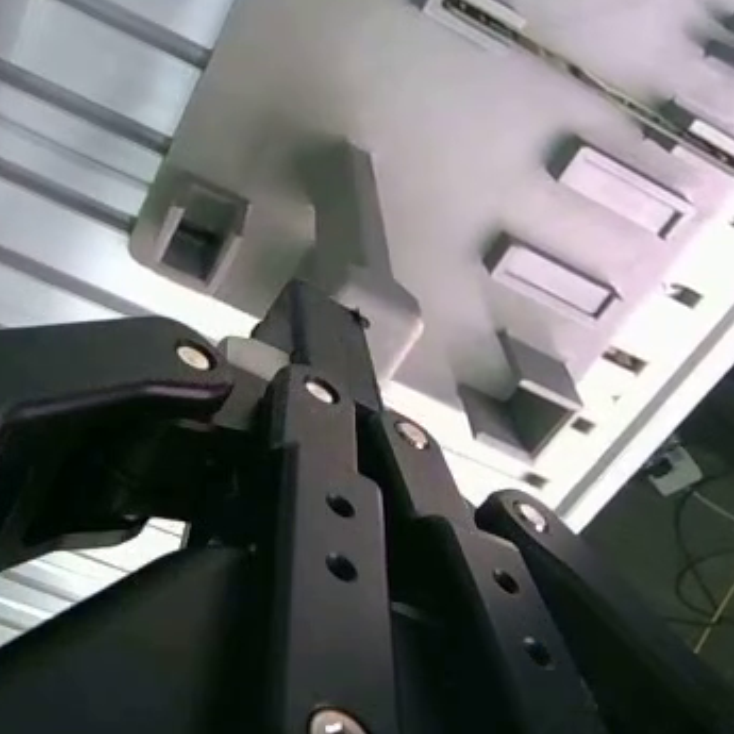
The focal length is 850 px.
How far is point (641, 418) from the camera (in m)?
0.42
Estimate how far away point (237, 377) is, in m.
0.13
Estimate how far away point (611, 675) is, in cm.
10.4
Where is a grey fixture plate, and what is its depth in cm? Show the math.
Pixel: (326, 56)
Edge pixels: (232, 14), (700, 229)
Apparent span = √((700 − 232)² + (229 − 14)²) = 515 px
True span ≈ 21.5 cm
Distance from the camera = focal length × true span ÷ apparent span = 850 × 21.5 ÷ 515 = 35.5 cm
